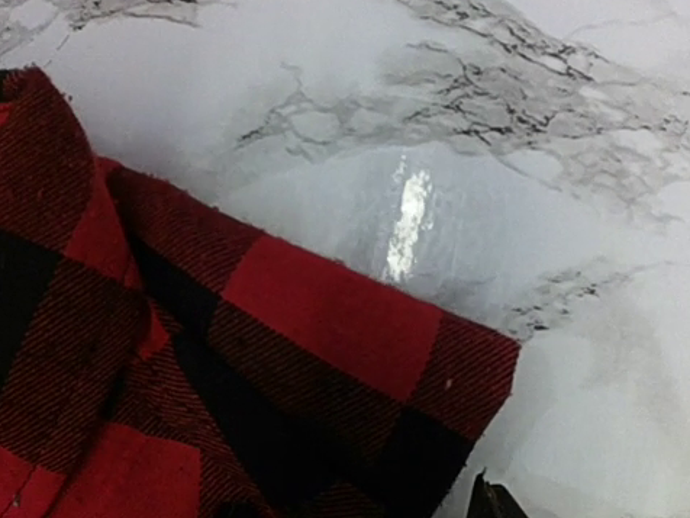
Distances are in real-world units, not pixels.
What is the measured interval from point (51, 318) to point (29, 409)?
0.018 m

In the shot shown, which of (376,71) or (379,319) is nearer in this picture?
(379,319)

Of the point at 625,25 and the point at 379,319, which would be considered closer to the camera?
the point at 379,319

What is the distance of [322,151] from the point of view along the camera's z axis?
11.9 cm

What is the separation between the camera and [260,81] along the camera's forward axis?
12.3 cm

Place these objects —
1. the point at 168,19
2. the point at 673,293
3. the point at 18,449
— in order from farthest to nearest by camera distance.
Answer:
the point at 168,19 > the point at 673,293 > the point at 18,449

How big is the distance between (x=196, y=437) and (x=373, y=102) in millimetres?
86

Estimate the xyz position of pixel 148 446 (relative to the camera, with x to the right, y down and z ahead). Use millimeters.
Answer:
(-40, 38, 91)

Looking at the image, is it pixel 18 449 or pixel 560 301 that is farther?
pixel 560 301

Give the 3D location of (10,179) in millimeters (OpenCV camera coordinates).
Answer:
(-58, -14, 73)

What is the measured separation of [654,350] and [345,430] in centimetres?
7.8

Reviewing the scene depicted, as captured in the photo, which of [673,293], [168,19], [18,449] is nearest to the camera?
[18,449]

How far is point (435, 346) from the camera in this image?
87 millimetres

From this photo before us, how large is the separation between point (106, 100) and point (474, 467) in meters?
0.138

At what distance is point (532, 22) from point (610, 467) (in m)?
0.115

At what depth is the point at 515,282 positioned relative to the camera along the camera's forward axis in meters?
0.110

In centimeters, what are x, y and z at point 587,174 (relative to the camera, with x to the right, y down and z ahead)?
(5.9, -2.1, 11.1)

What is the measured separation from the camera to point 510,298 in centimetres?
11.0

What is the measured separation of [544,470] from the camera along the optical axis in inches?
4.10

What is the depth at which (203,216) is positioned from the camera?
0.097 meters

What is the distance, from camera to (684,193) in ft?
0.353

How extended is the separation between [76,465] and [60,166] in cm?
5.9

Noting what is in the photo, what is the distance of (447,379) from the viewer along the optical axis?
0.086 metres
